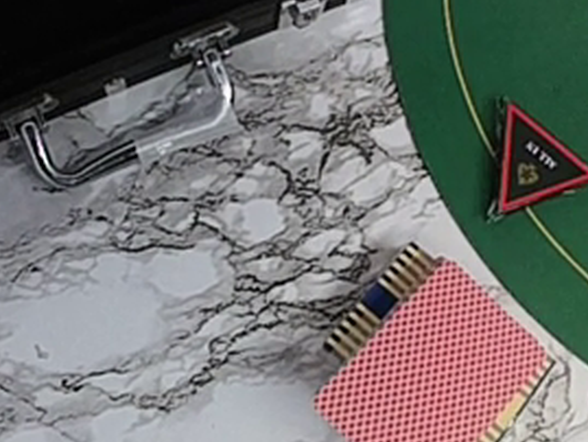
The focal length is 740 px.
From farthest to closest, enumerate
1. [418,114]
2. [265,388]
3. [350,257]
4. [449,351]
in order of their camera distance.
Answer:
[418,114]
[350,257]
[265,388]
[449,351]

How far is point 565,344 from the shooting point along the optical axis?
0.347m

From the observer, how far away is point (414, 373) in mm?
303

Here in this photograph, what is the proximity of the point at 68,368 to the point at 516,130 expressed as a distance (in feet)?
0.821

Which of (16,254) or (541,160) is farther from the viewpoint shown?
(541,160)

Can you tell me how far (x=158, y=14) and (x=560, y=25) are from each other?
0.756 ft

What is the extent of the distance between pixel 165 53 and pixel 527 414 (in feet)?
0.817

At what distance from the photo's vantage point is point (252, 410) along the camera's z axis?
0.327 meters

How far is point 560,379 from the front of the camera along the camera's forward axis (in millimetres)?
343

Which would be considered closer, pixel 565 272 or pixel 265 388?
pixel 265 388

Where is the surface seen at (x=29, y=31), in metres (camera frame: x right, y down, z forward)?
(-0.136, -0.094, 0.352)

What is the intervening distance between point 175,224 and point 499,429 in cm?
17.6

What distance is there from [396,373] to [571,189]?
14.6 centimetres

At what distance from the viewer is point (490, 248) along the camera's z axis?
35.8 cm

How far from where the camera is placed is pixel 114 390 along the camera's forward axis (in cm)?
32.4

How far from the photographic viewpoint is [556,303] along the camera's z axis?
35.3cm

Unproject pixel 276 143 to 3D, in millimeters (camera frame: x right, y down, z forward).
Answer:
(-9, -39, 365)

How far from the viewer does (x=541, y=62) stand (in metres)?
0.393

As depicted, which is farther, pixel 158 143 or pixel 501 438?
pixel 158 143

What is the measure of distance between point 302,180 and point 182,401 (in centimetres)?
12.1

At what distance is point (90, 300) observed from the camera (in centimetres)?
33.4

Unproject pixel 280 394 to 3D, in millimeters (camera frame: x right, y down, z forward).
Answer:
(-6, 79, 330)

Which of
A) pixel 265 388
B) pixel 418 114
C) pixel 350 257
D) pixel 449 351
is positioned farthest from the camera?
pixel 418 114
